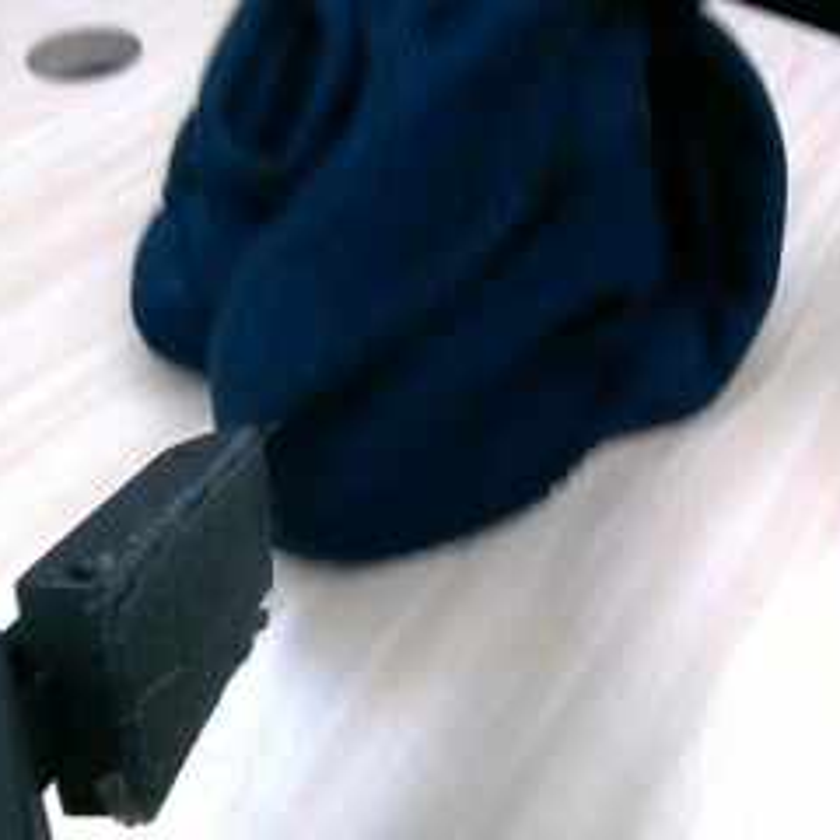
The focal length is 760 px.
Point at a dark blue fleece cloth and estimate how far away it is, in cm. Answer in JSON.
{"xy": [456, 260], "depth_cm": 16.8}
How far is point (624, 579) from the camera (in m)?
0.204
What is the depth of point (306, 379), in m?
0.167
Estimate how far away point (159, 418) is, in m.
0.225
